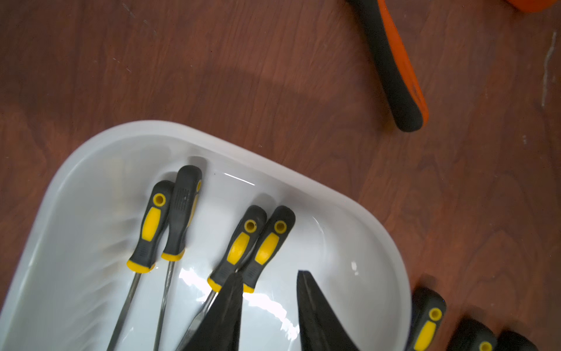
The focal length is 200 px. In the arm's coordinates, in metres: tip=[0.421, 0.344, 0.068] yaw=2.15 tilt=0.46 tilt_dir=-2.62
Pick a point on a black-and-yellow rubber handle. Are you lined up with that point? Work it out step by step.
Black-and-yellow rubber handle: at (141, 262)
Going straight down, the gripper lands at: (273, 254)
Gap right in the image ≈ -0.089 m
Gap up in the image ≈ -0.006 m
Image right, in the arm's axes = (cos(yaw), sin(yaw)) = (cos(2.15), sin(2.15)) = (-0.547, 0.837)
Image up, in the arm's axes = (-sin(yaw), cos(yaw)) = (-0.837, -0.547)
Move = gap right · image right + gap up · image up = -0.089 · (-0.547, 0.837) + (-0.006) · (-0.837, -0.547) = (0.054, -0.071) m
New position = tip + move = (0.421, 0.344) + (0.054, -0.071) = (0.475, 0.273) m
Distance to move = √(0.054² + (-0.071)²) = 0.089 m
Lined up (within 0.02 m)? 0.089 ≥ 0.02, so no
